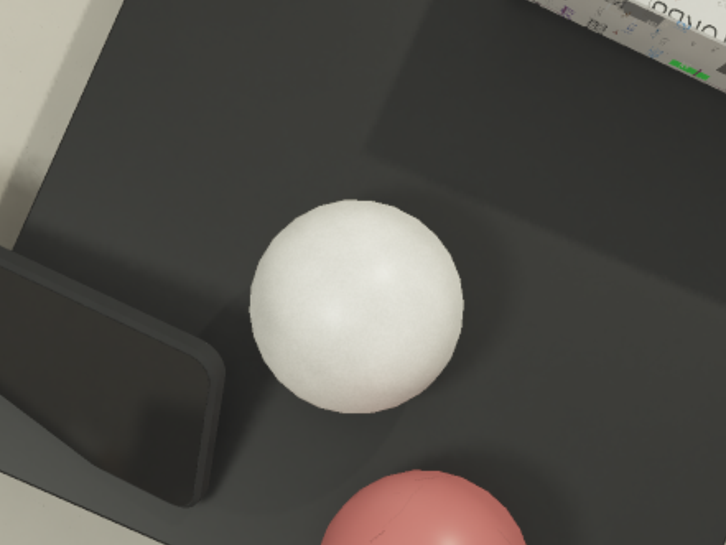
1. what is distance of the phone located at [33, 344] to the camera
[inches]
~24.4 inches
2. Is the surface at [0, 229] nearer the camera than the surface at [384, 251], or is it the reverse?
the surface at [384, 251]
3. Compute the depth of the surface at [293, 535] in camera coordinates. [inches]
~25.0 inches
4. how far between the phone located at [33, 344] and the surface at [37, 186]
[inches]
~4.0 inches
